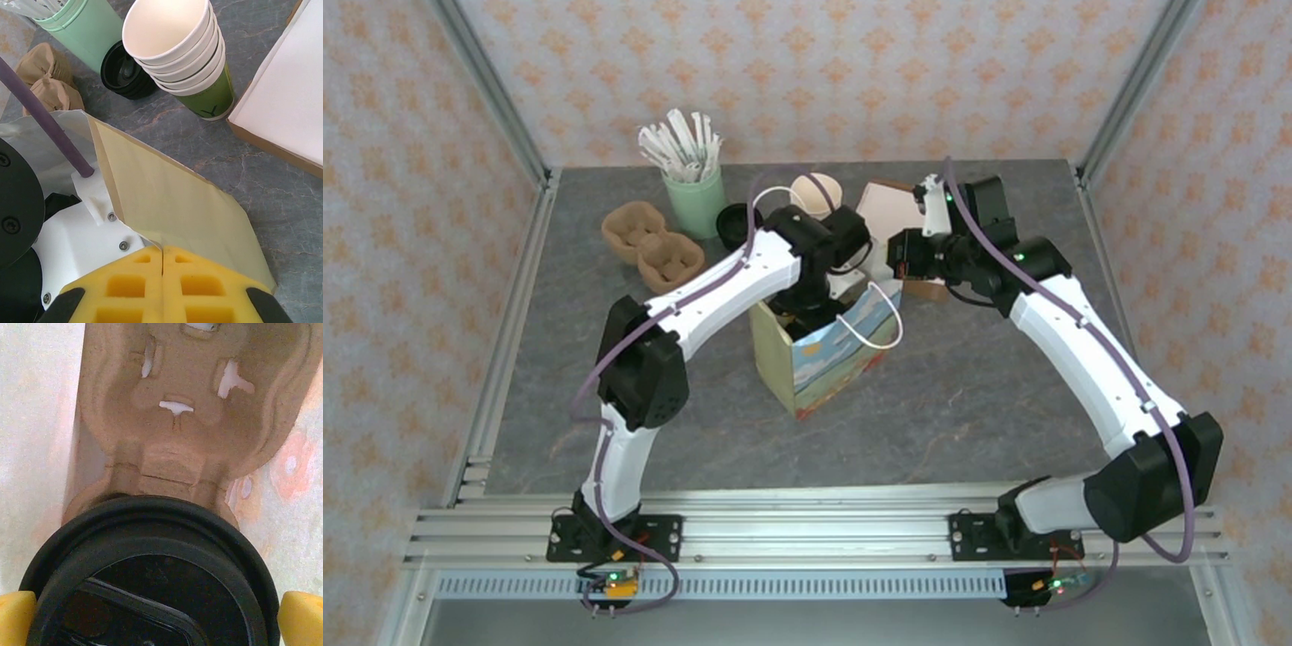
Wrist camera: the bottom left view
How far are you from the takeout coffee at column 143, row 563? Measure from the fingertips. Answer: Approximately 1.7 centimetres
